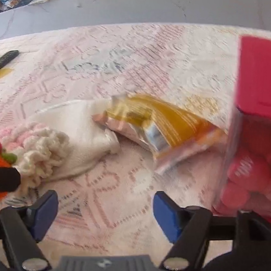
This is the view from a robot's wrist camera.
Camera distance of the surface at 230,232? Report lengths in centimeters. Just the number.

8.1

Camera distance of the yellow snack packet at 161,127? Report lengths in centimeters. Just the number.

22.2

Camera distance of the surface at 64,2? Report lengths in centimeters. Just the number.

161.4

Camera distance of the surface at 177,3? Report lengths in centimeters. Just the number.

143.7

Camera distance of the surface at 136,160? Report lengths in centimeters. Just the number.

24.6

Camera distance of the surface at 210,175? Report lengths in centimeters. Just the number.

22.3

